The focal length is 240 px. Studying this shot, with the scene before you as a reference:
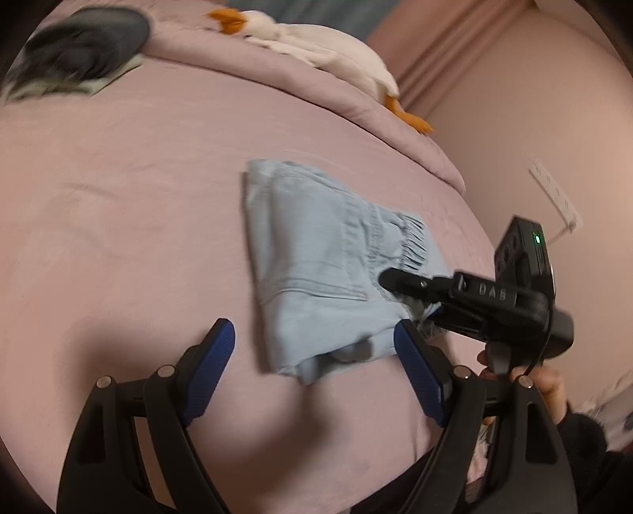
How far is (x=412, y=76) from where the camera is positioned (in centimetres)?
108.7

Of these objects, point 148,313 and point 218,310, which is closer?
point 148,313

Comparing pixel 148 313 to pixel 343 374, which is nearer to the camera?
pixel 148 313

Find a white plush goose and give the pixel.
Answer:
(317, 43)

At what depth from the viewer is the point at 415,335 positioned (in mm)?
93

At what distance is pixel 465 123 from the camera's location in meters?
1.10

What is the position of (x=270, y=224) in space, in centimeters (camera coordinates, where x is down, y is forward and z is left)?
(-2.3, 17.4, 3.4)

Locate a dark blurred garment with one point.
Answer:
[87, 43]

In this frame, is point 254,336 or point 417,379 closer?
point 417,379

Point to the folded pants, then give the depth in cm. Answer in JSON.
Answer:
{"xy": [317, 276], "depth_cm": 14.9}

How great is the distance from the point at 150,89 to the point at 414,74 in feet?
4.84

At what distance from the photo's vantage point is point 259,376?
12.5 cm

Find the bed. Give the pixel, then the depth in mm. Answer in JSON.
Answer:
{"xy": [119, 237], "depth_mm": 119}

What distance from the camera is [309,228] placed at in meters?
0.17

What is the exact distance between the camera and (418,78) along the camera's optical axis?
1.12 metres

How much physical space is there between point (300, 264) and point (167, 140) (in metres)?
0.19

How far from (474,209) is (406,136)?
722 mm

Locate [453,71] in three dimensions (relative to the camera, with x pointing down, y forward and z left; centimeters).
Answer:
(-119.5, 102.4, -88.2)

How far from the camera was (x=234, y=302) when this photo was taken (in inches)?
5.69

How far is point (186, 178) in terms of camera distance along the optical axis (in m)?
0.18

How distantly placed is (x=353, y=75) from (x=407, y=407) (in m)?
0.81
